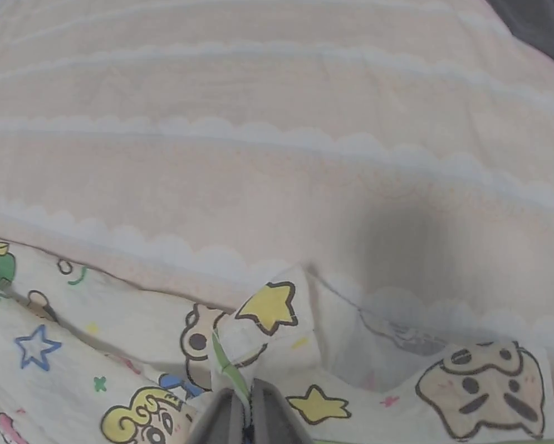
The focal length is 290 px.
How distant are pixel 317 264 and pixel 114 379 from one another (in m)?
0.11

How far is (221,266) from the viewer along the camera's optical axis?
0.455 feet

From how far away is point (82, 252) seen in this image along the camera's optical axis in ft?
0.48

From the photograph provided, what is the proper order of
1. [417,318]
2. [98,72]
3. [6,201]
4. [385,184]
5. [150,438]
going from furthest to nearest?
[98,72], [6,201], [385,184], [417,318], [150,438]

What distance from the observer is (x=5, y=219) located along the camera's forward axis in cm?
16.3

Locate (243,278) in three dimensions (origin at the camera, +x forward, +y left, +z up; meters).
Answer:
(0.136, 0.016, -0.027)

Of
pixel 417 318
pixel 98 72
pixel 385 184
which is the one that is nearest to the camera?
pixel 417 318

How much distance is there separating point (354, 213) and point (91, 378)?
5.89 inches

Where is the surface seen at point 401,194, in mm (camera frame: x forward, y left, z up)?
(144, -64, 14)

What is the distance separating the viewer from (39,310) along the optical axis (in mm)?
128

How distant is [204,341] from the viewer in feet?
0.40

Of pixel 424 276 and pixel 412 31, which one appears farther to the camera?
pixel 412 31

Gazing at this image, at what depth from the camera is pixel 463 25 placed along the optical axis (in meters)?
0.19

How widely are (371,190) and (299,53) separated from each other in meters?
0.11

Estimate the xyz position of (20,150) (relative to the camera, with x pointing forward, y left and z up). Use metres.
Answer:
(0.186, 0.217, 0.065)

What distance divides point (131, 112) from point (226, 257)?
130 mm

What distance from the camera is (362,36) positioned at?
18.7cm

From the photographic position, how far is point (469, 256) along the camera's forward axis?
0.13 meters

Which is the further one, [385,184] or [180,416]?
[385,184]

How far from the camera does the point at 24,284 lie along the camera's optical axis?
134 mm

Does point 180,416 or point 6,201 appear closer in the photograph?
point 180,416

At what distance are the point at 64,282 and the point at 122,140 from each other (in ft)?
0.33

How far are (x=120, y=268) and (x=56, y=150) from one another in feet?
0.40
